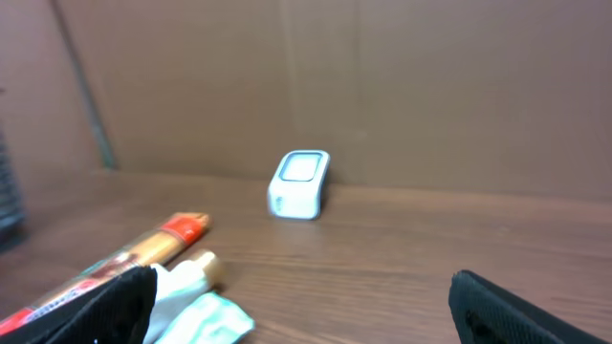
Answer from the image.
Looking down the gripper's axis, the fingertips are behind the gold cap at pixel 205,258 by 23.6 cm.
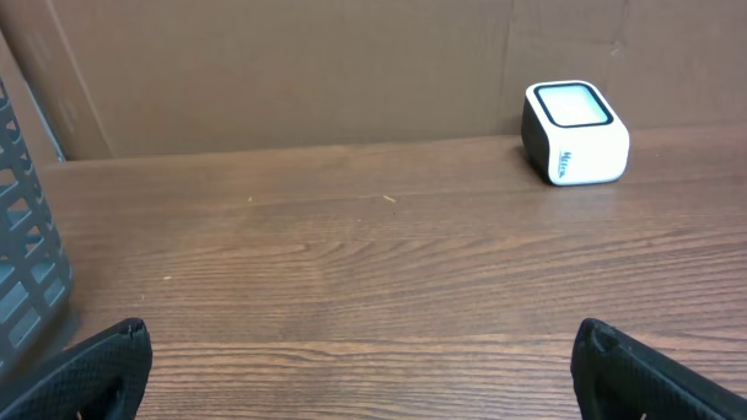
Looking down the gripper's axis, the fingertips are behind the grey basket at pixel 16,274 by 13.7 cm.
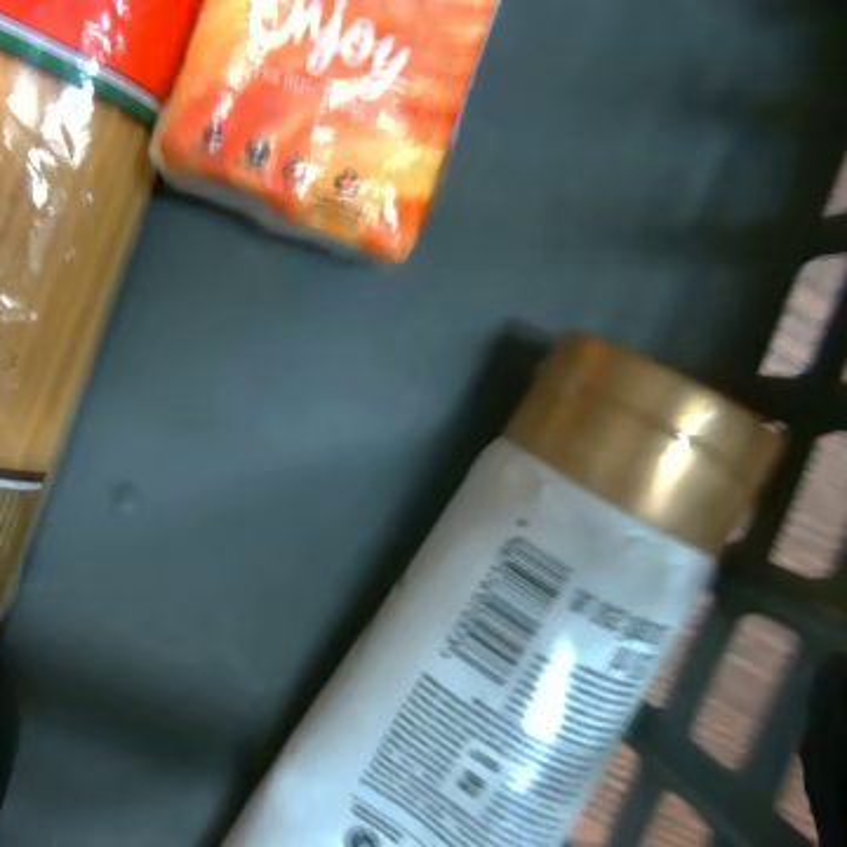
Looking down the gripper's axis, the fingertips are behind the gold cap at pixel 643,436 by 5.1 cm.
